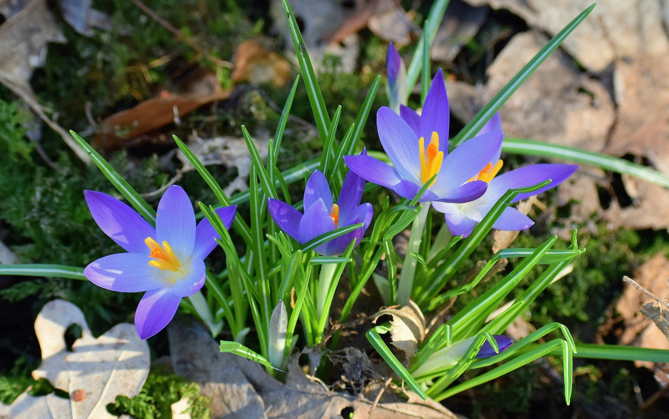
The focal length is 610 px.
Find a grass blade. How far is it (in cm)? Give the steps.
Position in the image: (516, 82)
Endpoints: (454, 144), (593, 5)
Size in pixels = sqrt((593 - 454)^2 + (144 - 5)^2) = 197 px
Real size ≈ 6.8 cm
Depth = focal length * real size / size in pixels = 610 * 6.8 / 197 = 21.1 cm
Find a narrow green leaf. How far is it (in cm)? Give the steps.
Position in the image: (118, 181)
Endpoints: (69, 130), (155, 224)
Size in pixels = sqrt((155 - 69)^2 + (224 - 130)^2) = 127 px
Real size ≈ 3.9 cm
Depth = focal length * real size / size in pixels = 610 * 3.9 / 127 = 18.7 cm
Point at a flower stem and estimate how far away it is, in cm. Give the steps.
Position in the image: (408, 258)
Endpoints: (400, 304), (424, 202)
Size in pixels = sqrt((424 - 400)^2 + (304 - 202)^2) = 105 px
Real size ≈ 3.4 cm
Depth = focal length * real size / size in pixels = 610 * 3.4 / 105 = 19.8 cm
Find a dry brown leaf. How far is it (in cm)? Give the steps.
Position in the image: (159, 111)
Endpoints: (95, 140), (217, 83)
Size in pixels = sqrt((217 - 95)^2 + (140 - 83)^2) = 135 px
Real size ≈ 5.8 cm
Depth = focal length * real size / size in pixels = 610 * 5.8 / 135 = 26.2 cm
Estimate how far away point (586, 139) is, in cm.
29.5
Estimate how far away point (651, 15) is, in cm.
32.3
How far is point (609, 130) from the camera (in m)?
0.30
